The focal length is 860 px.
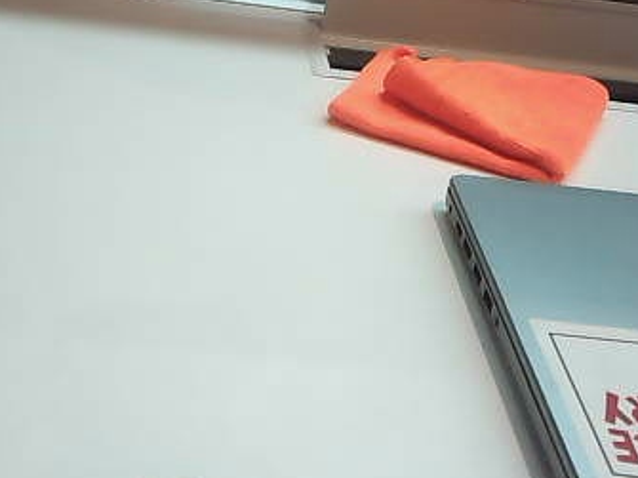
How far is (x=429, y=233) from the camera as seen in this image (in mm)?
480

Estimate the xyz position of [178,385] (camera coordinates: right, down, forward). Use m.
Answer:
(-0.056, 0.058, 0.346)

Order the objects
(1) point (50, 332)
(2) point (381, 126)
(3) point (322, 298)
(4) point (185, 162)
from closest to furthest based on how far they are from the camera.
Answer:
(1) point (50, 332) < (3) point (322, 298) < (4) point (185, 162) < (2) point (381, 126)

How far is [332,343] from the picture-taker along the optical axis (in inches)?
15.15

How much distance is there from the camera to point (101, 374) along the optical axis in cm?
34.4

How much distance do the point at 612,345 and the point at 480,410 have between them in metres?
0.067

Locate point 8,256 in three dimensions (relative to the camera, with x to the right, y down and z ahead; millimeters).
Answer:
(-146, 8, 398)

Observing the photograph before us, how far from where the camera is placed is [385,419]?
1.149 ft

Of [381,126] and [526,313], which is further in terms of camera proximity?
[381,126]

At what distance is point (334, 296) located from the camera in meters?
0.415

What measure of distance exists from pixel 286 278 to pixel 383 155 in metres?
0.163

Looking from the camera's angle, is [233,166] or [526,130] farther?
[526,130]

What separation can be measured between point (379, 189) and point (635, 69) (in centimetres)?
38.7

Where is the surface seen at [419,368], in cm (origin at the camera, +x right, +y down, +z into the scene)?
(4.3, 5.5, 38.1)

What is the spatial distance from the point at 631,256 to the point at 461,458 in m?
0.172

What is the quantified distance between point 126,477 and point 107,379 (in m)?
0.050

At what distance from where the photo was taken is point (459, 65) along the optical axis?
0.673 metres

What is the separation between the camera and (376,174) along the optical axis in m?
0.530

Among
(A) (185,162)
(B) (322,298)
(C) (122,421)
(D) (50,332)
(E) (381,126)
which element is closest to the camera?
(C) (122,421)

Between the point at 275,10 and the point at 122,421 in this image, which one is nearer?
the point at 122,421

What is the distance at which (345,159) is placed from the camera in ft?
1.777

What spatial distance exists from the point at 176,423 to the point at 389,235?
0.185 metres

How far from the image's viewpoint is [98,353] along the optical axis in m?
0.354
